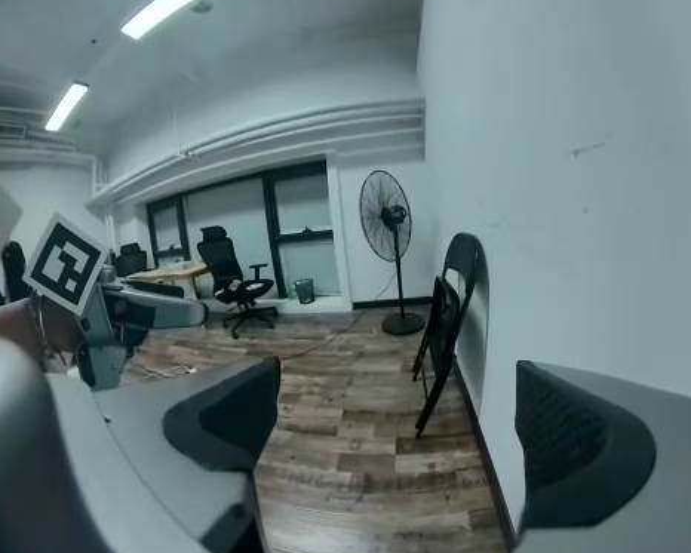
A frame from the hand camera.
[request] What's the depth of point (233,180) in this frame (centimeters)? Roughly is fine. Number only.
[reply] 280
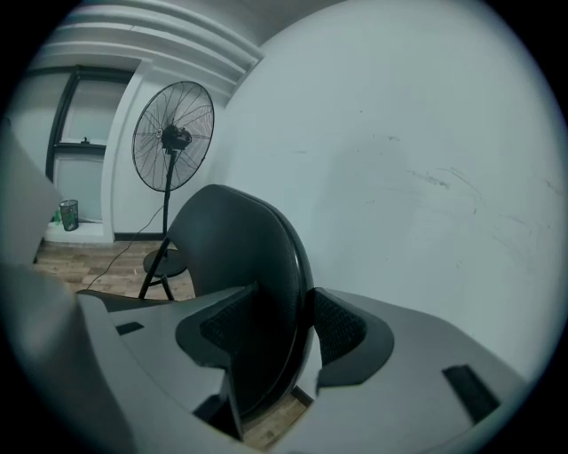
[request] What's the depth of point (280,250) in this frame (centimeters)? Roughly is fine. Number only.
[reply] 10
